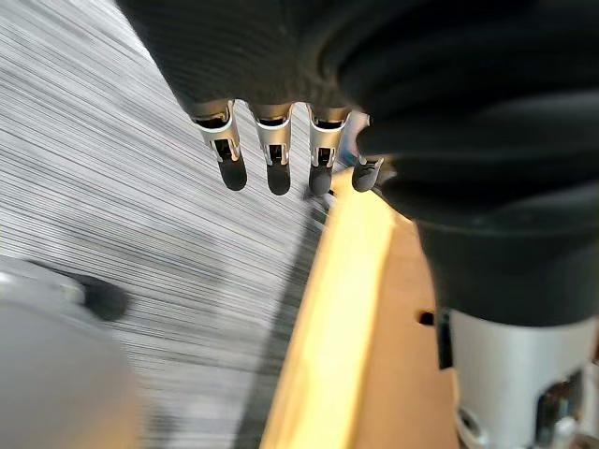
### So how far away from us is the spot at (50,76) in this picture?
0.458 metres.

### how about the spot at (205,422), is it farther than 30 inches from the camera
No.

